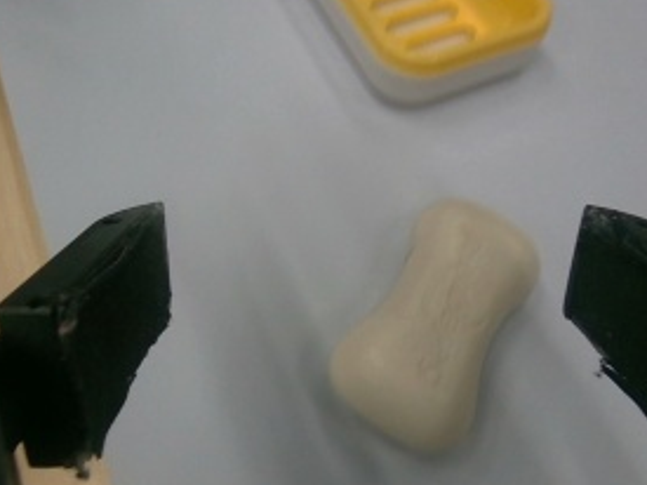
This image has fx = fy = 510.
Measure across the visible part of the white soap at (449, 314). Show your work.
Physical span ≈ 8.9 cm
Opposite edges: (377, 428), (507, 223)
Span in pixels = √((507 - 377)² + (428 - 223)²) = 243 px
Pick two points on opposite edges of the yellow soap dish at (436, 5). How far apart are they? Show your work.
Physical span ≈ 10.5 cm
Opposite edges: (328, 15), (549, 15)
Span in pixels = 549 - 328 = 221 px
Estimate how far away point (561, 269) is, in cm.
22.1
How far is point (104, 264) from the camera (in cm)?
6.6
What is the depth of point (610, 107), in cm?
26.5
